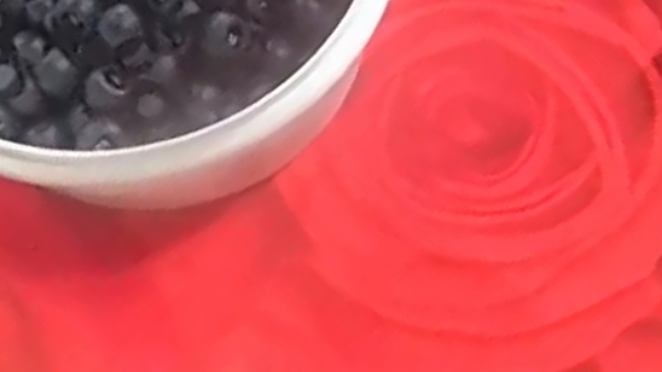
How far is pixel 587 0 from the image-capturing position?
1.113ft

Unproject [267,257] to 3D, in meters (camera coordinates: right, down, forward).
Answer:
(-0.021, 0.024, 0.315)

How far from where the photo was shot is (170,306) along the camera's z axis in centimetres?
31.0

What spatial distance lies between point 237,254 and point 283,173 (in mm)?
32

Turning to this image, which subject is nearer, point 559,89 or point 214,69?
point 214,69

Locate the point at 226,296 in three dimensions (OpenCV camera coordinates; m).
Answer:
(-0.035, 0.037, 0.311)

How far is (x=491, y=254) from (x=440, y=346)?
0.036m

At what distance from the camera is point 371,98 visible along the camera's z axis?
32.8 cm

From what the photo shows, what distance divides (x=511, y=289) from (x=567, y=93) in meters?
0.074

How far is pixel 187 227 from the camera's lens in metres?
0.317

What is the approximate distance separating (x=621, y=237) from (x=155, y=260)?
158mm

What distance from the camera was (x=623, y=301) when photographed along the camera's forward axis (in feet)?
0.995

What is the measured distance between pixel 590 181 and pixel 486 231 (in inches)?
1.60

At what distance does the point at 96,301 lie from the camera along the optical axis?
0.312m

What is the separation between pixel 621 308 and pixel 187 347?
5.69 inches

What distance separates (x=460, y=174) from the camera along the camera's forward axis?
1.054 feet

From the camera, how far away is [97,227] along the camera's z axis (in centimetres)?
31.7

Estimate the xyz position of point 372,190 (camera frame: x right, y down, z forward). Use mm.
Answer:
(15, 1, 321)

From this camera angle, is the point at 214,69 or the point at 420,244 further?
the point at 420,244

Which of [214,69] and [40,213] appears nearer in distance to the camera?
[214,69]

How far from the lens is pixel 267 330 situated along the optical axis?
0.309 metres
